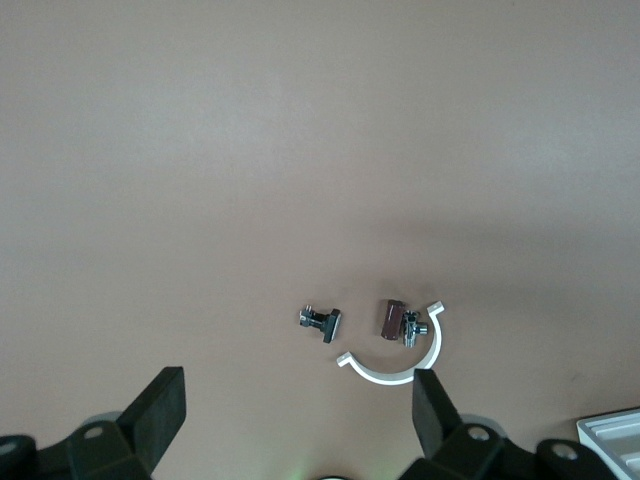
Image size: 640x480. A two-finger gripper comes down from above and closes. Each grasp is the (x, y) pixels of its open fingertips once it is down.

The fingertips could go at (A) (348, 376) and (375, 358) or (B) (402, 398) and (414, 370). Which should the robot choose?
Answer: A

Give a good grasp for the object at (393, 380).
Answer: [[364, 386], [374, 358]]

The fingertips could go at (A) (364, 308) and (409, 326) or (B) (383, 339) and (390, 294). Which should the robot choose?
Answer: B

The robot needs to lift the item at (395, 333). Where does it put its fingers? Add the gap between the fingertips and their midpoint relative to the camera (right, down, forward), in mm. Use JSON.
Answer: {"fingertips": [[380, 340], [410, 298]], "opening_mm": 90, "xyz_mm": [120, 126, 645]}

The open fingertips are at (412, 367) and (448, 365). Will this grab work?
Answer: No

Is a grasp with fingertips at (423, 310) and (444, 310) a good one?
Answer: Yes

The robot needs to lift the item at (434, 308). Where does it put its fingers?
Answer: [[423, 332], [448, 331]]

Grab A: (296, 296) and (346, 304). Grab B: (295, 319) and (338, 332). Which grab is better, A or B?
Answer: B

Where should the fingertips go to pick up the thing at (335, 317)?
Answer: [[318, 341], [321, 308]]

